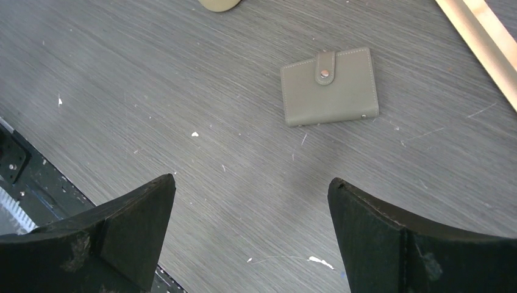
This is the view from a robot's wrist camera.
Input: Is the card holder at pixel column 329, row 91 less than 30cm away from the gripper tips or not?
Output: yes
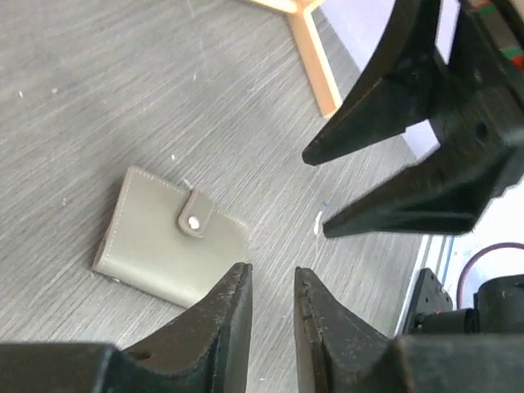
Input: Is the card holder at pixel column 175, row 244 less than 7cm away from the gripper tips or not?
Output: no
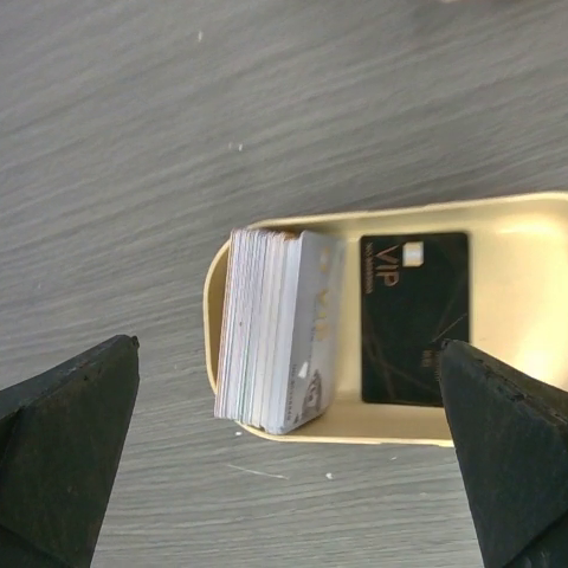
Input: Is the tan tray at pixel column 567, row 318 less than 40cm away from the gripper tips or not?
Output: yes
